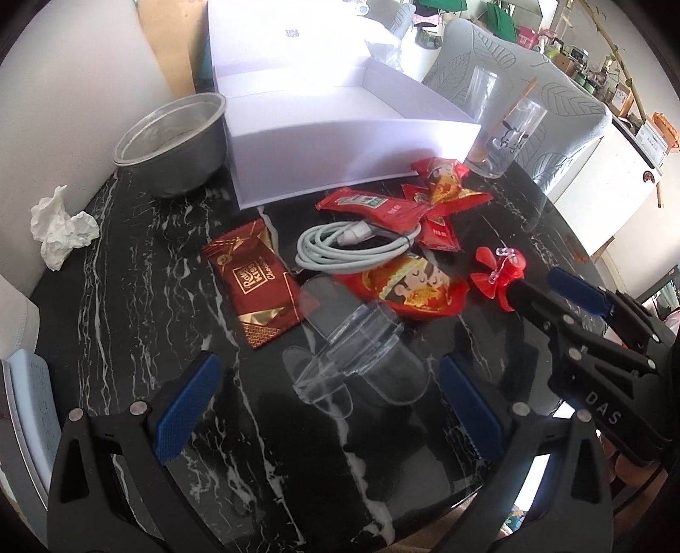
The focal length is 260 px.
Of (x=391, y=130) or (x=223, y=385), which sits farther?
(x=391, y=130)

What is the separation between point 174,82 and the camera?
9.56 inches

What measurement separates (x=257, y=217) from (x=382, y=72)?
0.289 meters

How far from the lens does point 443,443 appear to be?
0.111 metres

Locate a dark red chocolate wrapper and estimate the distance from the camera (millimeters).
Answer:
[255,285], 137 millimeters

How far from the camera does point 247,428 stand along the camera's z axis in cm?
10.8

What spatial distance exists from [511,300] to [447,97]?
56.2 centimetres

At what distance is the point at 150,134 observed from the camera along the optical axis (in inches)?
6.57

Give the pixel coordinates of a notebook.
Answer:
(29, 417)

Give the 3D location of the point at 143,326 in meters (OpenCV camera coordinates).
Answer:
(-0.113, 0.032, 0.125)

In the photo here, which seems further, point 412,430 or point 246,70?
point 246,70

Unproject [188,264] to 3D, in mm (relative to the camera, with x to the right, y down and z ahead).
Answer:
(-92, -6, 150)

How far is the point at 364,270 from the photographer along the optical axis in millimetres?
131

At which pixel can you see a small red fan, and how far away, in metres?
(497,272), 0.155 metres

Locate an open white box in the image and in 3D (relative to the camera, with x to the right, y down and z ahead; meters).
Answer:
[340,140], at (0.006, -0.090, 0.160)

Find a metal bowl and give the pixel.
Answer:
(174, 140)

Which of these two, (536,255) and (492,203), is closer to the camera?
(536,255)

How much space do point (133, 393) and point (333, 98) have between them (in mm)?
371

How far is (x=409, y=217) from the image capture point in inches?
5.82

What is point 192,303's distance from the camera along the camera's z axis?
5.42 inches

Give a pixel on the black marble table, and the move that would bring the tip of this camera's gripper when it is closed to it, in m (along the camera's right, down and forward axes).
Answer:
(140, 272), offset (-0.129, -0.036, 0.012)

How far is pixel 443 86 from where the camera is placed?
463 mm

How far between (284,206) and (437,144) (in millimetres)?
144
